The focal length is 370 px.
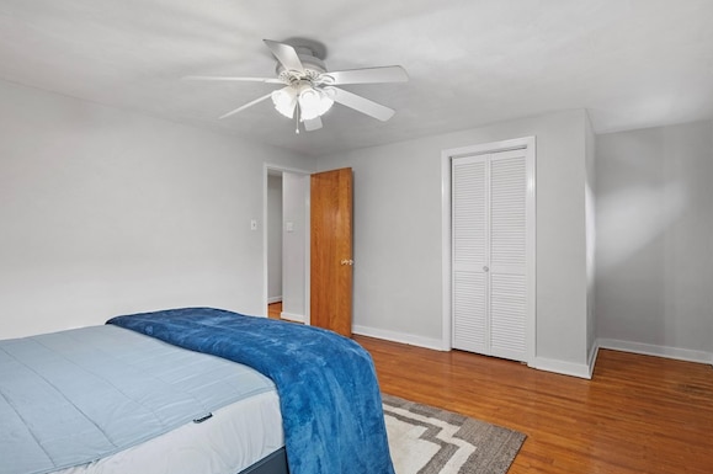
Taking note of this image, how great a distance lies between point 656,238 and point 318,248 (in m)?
3.91

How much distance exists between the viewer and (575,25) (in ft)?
6.63

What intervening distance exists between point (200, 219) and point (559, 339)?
3.77 m

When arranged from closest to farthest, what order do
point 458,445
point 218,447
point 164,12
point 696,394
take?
point 218,447 → point 164,12 → point 458,445 → point 696,394

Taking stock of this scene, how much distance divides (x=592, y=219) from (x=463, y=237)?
1.39 m

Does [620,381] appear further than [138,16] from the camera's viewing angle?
Yes

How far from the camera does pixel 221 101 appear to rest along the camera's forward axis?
3.10 metres

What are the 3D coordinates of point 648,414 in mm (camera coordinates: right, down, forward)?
(2084, 1267, 2668)

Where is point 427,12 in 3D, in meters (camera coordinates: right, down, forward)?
(0.37, -1.17, 1.90)

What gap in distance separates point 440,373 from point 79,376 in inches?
112

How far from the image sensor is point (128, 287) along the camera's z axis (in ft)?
10.9

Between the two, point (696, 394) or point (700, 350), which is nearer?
point (696, 394)

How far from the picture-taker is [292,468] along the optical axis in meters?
1.35

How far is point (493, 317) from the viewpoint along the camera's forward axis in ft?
12.9

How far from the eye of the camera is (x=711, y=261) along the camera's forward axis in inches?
150

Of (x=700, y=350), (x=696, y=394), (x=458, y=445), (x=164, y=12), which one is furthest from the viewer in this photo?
(x=700, y=350)

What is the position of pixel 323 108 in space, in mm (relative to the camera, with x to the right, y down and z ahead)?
(-214, -818, 2317)

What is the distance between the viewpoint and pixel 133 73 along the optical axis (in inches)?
101

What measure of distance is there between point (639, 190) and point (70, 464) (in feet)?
16.8

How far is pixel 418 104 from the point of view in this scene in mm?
3200

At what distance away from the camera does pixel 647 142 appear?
13.3 ft

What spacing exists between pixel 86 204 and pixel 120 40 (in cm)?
157

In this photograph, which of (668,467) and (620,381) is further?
(620,381)
